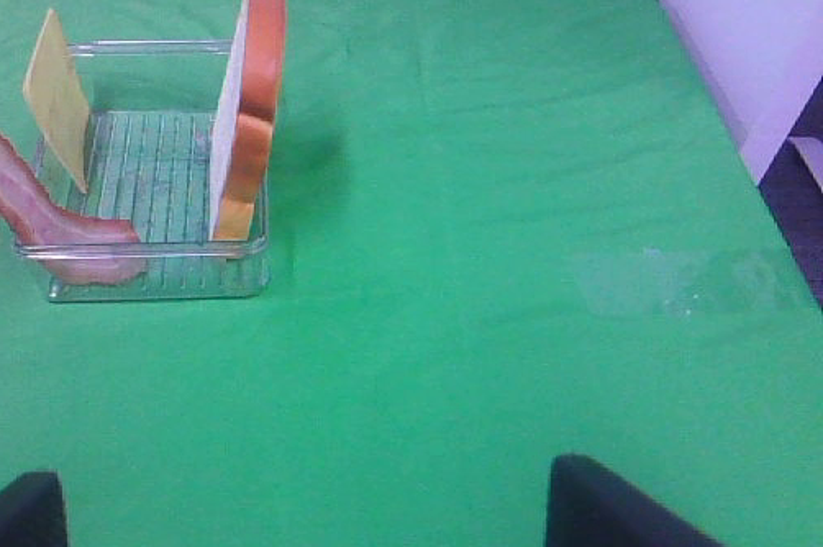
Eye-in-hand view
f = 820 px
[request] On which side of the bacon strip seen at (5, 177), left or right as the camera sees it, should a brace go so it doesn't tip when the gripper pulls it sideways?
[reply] right
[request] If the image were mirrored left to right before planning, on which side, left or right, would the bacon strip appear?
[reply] right
